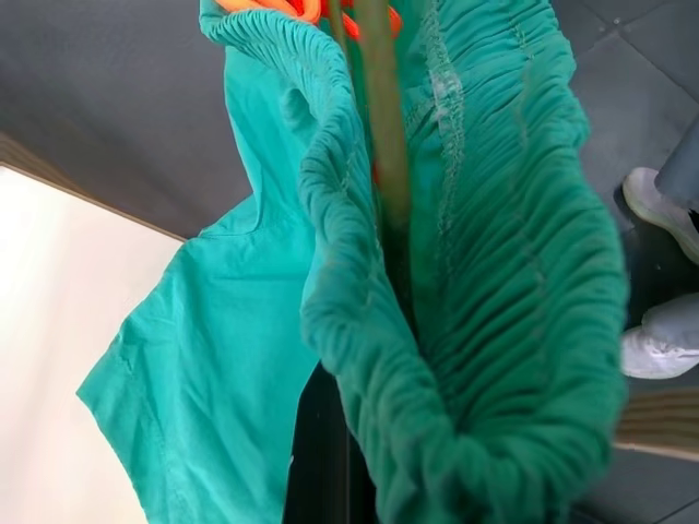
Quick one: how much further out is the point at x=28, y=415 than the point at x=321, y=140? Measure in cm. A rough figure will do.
19 cm more distance.

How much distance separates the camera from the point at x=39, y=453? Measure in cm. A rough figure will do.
26 cm.

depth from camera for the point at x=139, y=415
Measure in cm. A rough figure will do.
The camera is 20 cm from the point at x=139, y=415.

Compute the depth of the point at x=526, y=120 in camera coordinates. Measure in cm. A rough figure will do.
9 cm, roughly.

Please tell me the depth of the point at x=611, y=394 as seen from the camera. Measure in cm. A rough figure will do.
It's roughly 7 cm from the lens.

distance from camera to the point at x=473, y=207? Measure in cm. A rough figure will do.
9 cm or so.

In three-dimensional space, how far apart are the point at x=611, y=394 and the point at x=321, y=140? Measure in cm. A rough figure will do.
My estimate is 7 cm.

